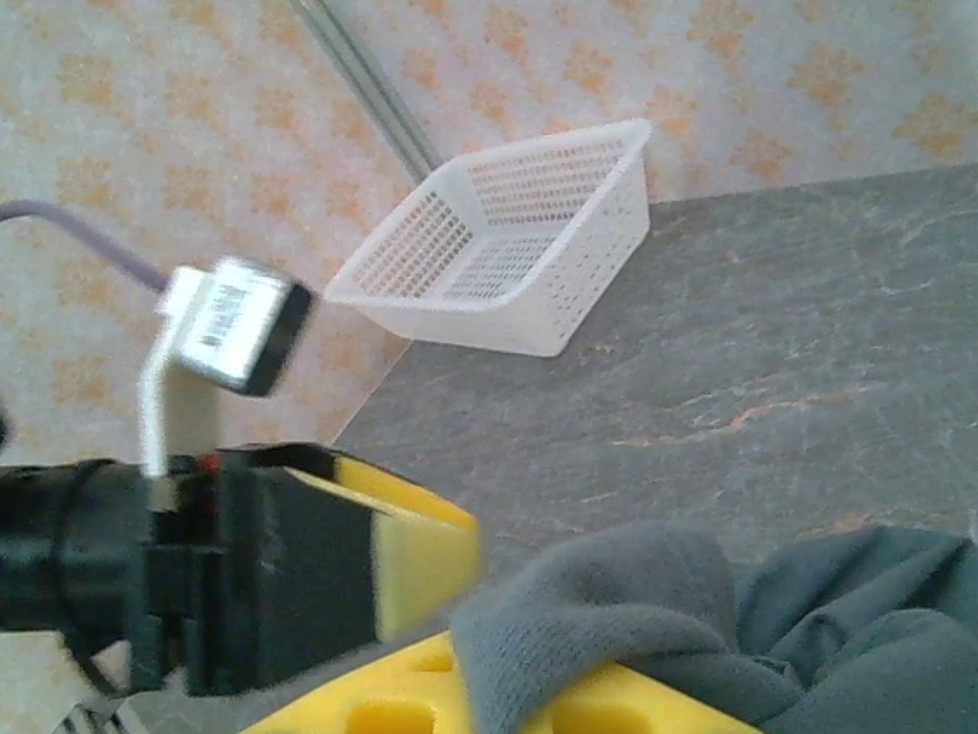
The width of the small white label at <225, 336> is 2.3 centimeters.
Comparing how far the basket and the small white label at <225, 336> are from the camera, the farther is the basket.
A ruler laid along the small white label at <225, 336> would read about 3.8 centimeters.
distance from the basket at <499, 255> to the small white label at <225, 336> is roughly 65.5 centimeters
